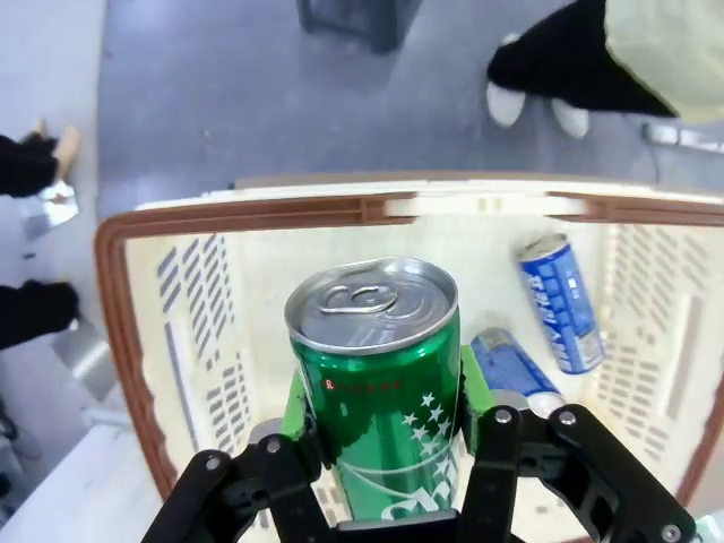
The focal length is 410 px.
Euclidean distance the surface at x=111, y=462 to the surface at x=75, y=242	0.89 m
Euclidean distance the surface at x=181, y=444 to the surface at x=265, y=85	1.22 m
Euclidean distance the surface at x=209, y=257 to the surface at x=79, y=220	1.42 m
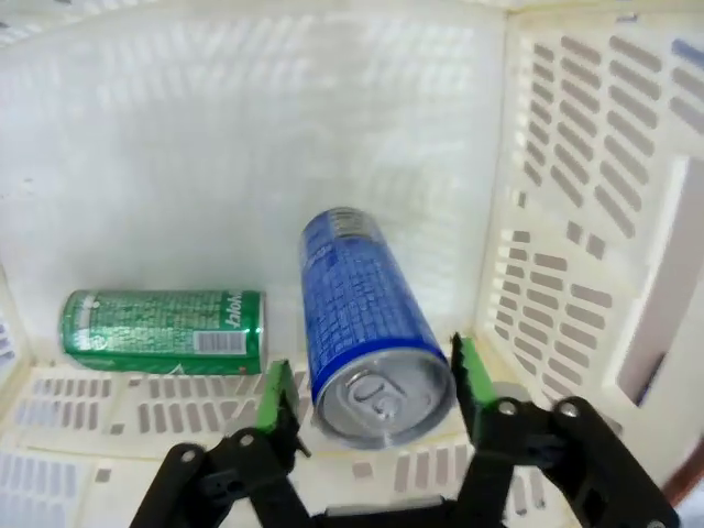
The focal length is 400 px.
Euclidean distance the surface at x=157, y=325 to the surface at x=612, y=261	0.24 m
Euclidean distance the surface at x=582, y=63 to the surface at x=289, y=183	0.17 m
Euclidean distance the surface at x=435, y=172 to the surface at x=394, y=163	0.03 m
